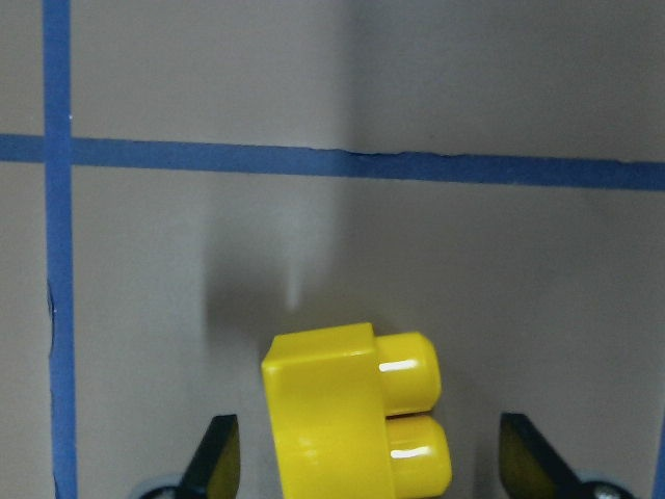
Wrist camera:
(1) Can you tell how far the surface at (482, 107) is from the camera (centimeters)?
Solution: 17cm
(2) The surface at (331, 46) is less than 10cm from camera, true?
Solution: no
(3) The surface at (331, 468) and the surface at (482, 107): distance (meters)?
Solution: 0.13m
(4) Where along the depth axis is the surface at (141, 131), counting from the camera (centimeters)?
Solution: 18cm
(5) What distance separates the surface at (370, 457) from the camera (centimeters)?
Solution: 16cm
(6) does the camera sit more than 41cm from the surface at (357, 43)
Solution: no
